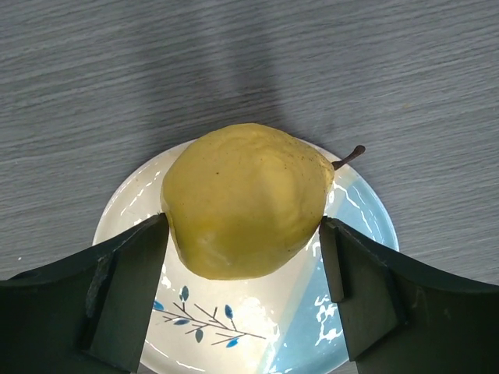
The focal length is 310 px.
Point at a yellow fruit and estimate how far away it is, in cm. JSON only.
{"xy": [245, 195], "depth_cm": 12.3}
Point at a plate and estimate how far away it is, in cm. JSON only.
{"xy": [310, 326], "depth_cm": 22.9}
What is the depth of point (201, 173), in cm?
12.9
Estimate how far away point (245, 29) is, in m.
0.168
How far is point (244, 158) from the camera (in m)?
0.128
